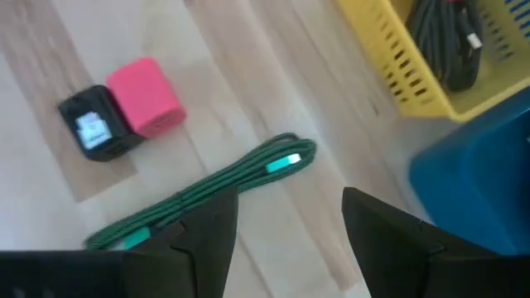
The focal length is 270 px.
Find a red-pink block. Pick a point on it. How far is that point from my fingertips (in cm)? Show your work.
Where the fingertips would meet: at (292, 196), depth ≈ 10.9 cm
Red-pink block: at (138, 85), depth ≈ 16.5 cm
Forward = object depth − fingertip depth = 16.5 − 10.9 = 5.6 cm
Right of the fingertips ≈ -8.9 cm
Down from the fingertips ≈ -5.8 cm
Straight-line distance = √(forward² + right² + down²) = √(5.6² + (-8.9)² + (-5.8)²) = 12.0 cm
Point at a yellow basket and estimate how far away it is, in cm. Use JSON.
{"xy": [376, 16], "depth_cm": 18.3}
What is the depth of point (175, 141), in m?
0.195
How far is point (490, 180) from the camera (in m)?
0.209
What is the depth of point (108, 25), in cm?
20.3
